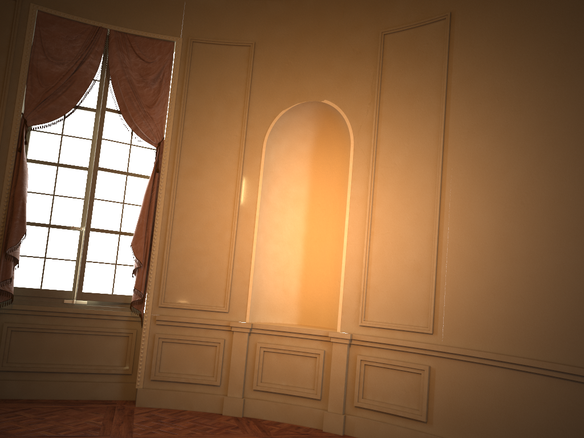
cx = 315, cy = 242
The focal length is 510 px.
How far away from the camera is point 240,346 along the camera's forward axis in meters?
4.90

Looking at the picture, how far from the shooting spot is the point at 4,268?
181 inches

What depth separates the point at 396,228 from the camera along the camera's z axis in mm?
4526

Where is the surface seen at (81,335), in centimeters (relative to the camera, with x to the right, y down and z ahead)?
(-233, 92, 504)

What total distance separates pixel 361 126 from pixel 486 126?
122 cm

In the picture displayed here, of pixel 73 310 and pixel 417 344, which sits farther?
pixel 73 310

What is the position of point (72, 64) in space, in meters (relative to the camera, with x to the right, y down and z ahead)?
(-2.38, -1.74, 4.95)

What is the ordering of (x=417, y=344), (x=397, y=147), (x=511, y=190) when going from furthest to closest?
(x=397, y=147), (x=417, y=344), (x=511, y=190)

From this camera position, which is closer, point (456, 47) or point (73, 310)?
point (456, 47)

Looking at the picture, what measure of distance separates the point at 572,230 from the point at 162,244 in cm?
368

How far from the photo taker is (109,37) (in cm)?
515

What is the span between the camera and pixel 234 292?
502cm

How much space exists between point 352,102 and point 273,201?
1.28 m

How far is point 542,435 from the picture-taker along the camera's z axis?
341 cm

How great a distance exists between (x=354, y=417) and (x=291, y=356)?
816 millimetres

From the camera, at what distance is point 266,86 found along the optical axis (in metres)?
5.23

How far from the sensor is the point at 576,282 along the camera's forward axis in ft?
11.0

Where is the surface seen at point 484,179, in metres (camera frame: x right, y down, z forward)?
(1.35, -0.50, 4.04)

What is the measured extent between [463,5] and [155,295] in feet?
12.9

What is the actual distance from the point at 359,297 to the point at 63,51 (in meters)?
3.75

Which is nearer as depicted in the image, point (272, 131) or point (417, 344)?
point (417, 344)

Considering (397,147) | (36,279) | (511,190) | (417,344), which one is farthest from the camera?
(36,279)

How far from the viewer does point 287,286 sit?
210 inches
